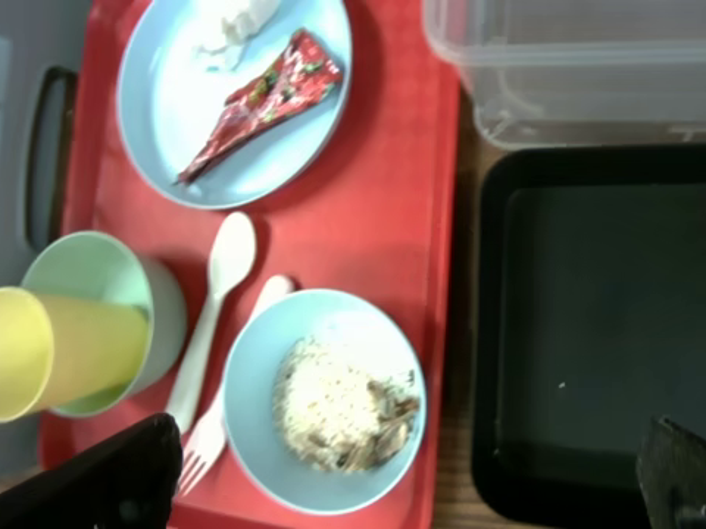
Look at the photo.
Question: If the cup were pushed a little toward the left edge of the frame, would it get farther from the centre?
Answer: yes

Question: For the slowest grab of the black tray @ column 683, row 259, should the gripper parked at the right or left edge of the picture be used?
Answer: left

